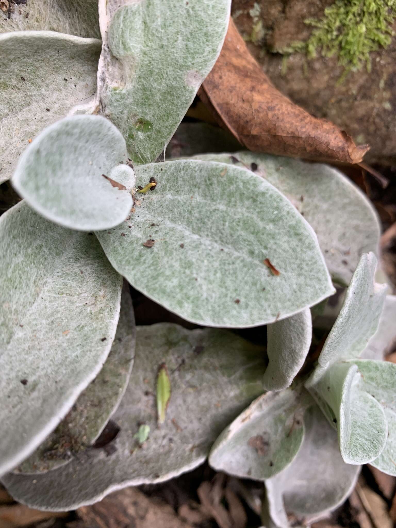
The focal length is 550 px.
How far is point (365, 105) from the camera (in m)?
0.18
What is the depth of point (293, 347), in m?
0.14
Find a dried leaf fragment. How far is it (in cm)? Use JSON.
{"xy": [268, 110], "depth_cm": 16.3}
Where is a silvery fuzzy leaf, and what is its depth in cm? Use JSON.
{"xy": [217, 247], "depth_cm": 12.8}
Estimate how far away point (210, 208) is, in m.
0.13
